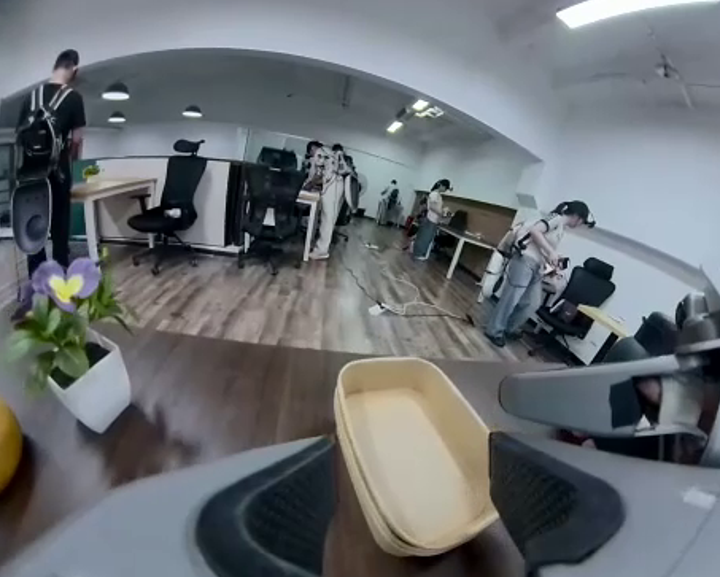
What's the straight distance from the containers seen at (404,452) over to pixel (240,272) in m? 2.43 m
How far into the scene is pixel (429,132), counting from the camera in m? 5.10 m
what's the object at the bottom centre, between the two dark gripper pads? It's an empty light tan container with rounded corners.
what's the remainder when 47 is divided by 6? 5
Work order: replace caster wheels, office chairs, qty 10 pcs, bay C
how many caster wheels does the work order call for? It calls for 10 pcs.
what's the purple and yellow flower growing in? a white pot
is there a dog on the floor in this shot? no, no dog visible
